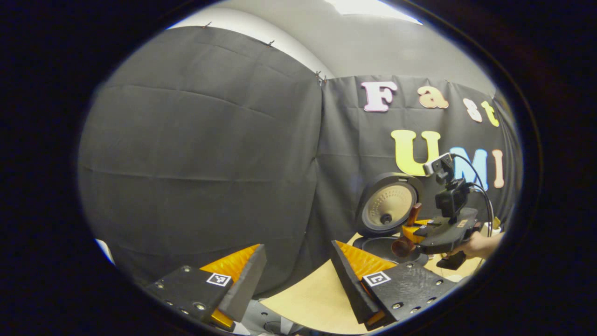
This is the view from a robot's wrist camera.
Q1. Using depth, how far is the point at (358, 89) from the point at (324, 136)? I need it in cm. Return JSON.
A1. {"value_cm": 59.2}

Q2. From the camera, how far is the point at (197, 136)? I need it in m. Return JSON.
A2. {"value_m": 0.497}

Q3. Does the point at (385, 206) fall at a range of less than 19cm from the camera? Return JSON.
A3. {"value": false}

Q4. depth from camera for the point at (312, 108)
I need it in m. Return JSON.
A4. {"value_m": 1.105}

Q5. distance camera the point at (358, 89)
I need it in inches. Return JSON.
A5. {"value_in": 41.1}

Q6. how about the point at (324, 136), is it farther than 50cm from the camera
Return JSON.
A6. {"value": true}

